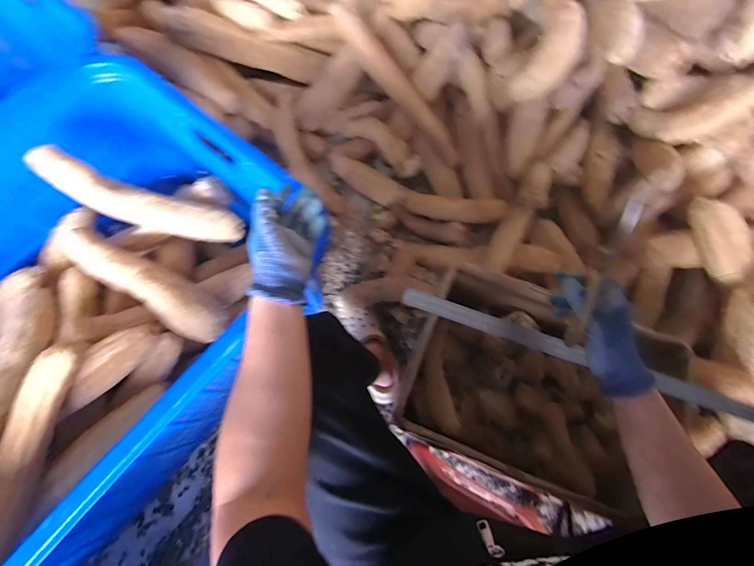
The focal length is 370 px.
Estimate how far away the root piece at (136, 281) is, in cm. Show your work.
Endpoints: (65, 230), (221, 334)
True span ≈ 35.6 cm
Apparent span = √((221 − 65)² + (334 − 230)²) = 187 px
Depth = focal length × true span ÷ apparent span = 370 × 35.6 ÷ 187 = 70.4 cm
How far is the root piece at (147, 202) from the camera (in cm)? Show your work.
Endpoints: (23, 160), (243, 237)
True span ≈ 43.0 cm
Apparent span = √((243 − 23)² + (237 − 160)²) = 233 px
Depth = focal length × true span ÷ apparent span = 370 × 43.0 ÷ 233 = 68.3 cm
